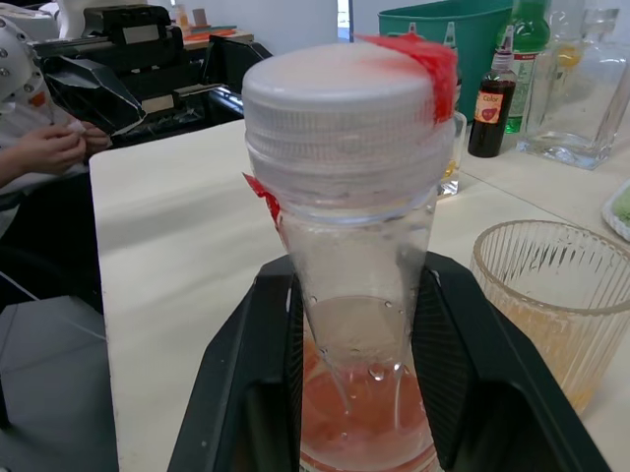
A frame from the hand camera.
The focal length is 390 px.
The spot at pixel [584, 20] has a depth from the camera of 0.39 m.
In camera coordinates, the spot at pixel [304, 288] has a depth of 0.08 m.
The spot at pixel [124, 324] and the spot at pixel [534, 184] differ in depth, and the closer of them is the spot at pixel [124, 324].
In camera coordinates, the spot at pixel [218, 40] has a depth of 0.22 m.
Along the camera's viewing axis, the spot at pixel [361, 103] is 0.06 m out.
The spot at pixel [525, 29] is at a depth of 0.47 m.
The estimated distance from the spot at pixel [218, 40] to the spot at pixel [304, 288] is 0.19 m.
